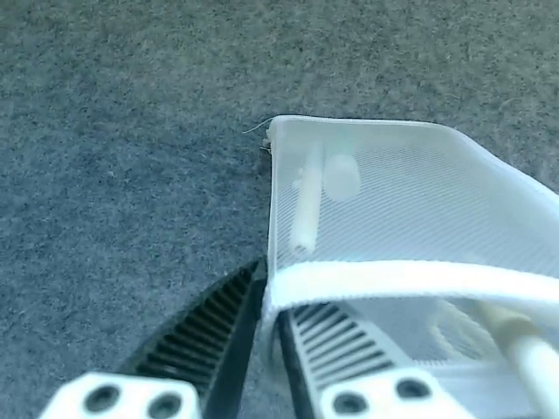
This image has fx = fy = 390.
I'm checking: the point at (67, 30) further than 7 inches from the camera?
Yes

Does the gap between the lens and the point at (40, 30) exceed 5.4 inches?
Yes

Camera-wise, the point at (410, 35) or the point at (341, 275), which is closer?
The point at (341, 275)

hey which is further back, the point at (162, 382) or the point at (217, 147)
The point at (217, 147)

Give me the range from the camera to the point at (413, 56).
Roughly 12.4 inches

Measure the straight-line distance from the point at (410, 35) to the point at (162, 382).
Roughly 12.8 inches

